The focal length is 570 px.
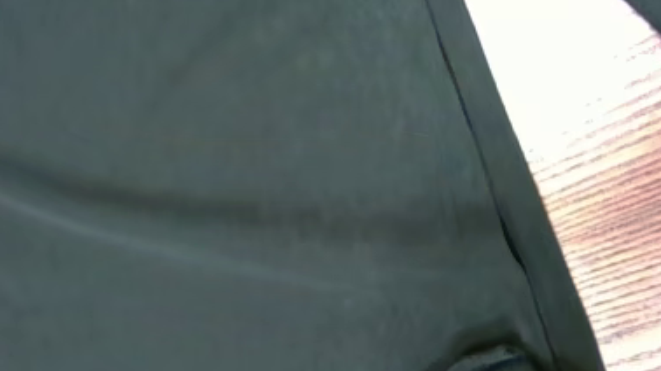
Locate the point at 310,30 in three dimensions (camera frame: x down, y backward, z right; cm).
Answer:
(-6.0, -22.5, -0.8)

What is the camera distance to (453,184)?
21.5 cm

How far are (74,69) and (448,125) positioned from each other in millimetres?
182

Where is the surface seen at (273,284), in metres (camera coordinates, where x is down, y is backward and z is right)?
(0.045, -0.253, -0.026)

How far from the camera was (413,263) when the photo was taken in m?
0.226

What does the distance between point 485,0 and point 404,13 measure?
0.028 m

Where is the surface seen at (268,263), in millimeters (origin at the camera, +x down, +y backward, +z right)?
(35, -252, -28)

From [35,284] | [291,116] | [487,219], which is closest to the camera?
[487,219]

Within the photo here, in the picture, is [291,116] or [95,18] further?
[95,18]

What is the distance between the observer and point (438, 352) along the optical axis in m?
0.229

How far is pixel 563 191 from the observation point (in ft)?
0.660

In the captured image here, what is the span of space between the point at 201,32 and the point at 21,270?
18.2cm

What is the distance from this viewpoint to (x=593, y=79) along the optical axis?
0.192 m

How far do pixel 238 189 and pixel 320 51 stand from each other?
0.070 meters

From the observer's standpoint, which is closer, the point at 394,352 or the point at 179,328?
the point at 394,352

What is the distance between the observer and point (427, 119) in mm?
214

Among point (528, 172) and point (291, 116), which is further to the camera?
point (291, 116)

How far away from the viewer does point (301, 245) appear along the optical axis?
244 millimetres

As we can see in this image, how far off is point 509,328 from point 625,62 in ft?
0.334

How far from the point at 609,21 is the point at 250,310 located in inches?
7.21

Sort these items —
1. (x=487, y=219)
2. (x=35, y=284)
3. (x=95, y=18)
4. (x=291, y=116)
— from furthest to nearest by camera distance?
(x=35, y=284)
(x=95, y=18)
(x=291, y=116)
(x=487, y=219)

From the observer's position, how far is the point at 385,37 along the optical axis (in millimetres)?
215

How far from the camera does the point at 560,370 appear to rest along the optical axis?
212mm
